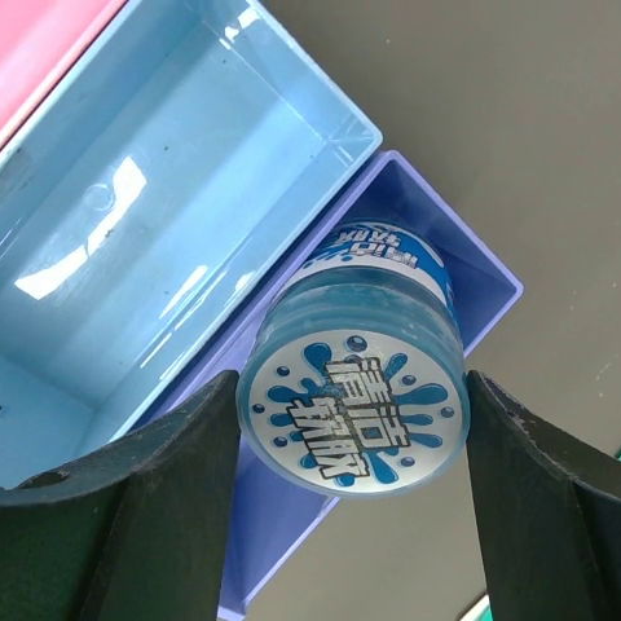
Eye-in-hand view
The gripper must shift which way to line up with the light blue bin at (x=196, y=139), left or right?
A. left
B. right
A. left
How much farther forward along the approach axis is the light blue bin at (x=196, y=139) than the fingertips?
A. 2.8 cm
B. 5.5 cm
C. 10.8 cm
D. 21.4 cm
C. 10.8 cm
